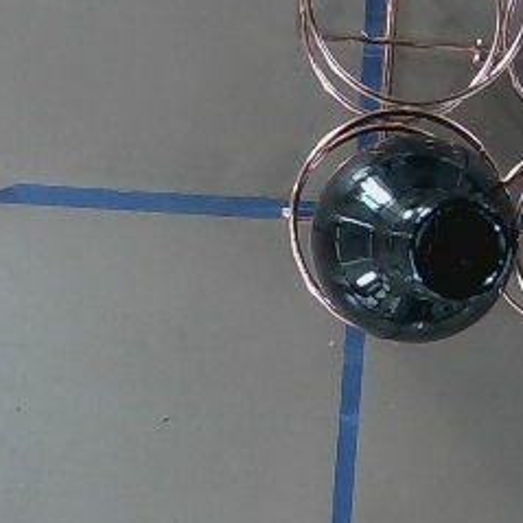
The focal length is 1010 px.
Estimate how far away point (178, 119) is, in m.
0.499
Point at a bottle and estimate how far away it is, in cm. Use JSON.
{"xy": [412, 217], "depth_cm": 25.9}
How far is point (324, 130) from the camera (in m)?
0.499
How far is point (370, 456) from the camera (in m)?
0.516
